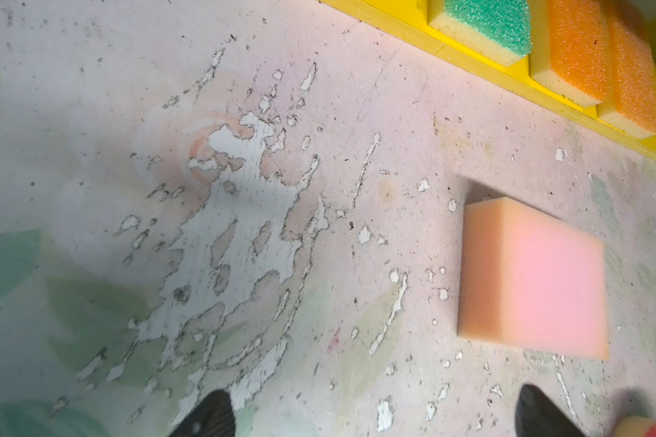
In camera coordinates, the pink sponge at <532, 279> has a depth of 20.8 cm.
Aligning the TCP with the pink sponge at <532, 279> requires a shift to the right.
